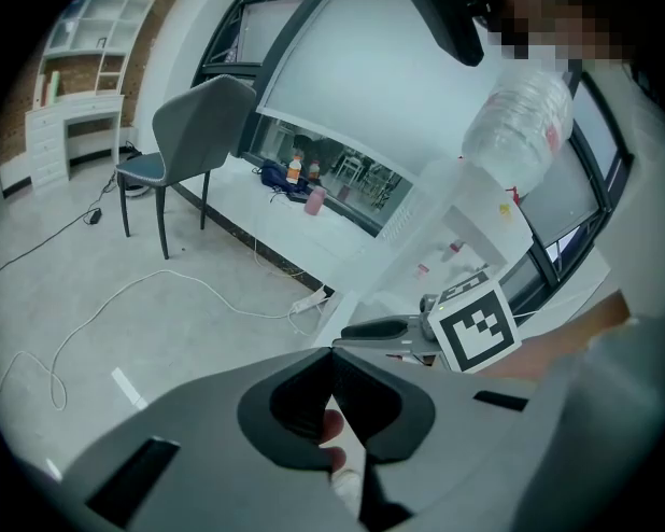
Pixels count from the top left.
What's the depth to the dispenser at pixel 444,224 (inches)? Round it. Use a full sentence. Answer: The distance between the lens and the dispenser at pixel 444,224 is 12in.
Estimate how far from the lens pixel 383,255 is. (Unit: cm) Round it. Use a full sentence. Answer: In camera coordinates, pixel 383,255 has a depth of 47cm.
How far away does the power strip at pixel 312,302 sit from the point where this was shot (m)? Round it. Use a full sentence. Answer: The distance from the camera to the power strip at pixel 312,302 is 0.85m.
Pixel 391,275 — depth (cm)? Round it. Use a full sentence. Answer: Pixel 391,275 lies at roughly 40cm from the camera.
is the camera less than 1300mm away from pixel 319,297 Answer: Yep.
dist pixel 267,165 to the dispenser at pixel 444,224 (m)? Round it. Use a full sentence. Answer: The straight-line distance between pixel 267,165 and the dispenser at pixel 444,224 is 0.96m.
